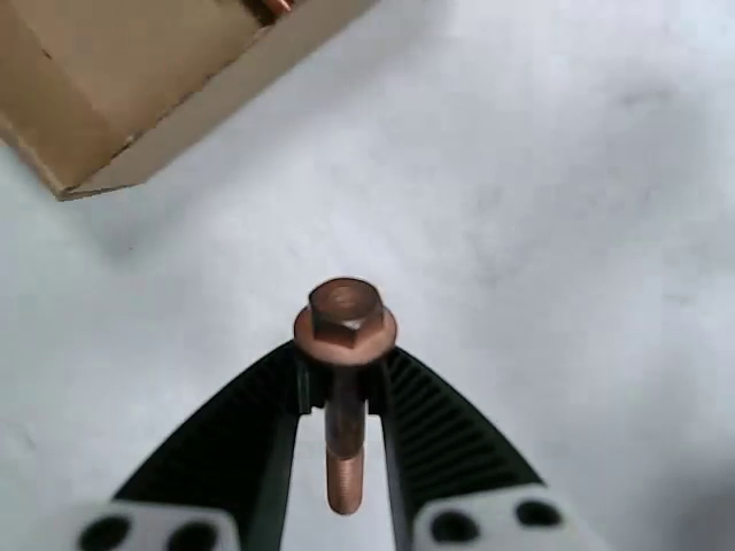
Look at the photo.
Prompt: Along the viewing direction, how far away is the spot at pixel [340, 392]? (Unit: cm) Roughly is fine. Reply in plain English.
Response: The spot at pixel [340, 392] appears at a camera distance of 12 cm.

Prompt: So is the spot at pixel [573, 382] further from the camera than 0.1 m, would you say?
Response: Yes.

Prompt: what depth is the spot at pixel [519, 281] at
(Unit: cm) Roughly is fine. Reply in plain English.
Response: The spot at pixel [519, 281] lies at roughly 21 cm from the camera.

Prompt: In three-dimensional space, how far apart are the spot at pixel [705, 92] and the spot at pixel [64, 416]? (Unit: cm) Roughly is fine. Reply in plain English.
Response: The actual distance between the spot at pixel [705, 92] and the spot at pixel [64, 416] is close to 30 cm.

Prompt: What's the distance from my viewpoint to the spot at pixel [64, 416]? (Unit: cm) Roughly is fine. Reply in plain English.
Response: The range from the camera to the spot at pixel [64, 416] is 24 cm.

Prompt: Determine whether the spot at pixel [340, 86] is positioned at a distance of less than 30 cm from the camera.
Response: Yes.

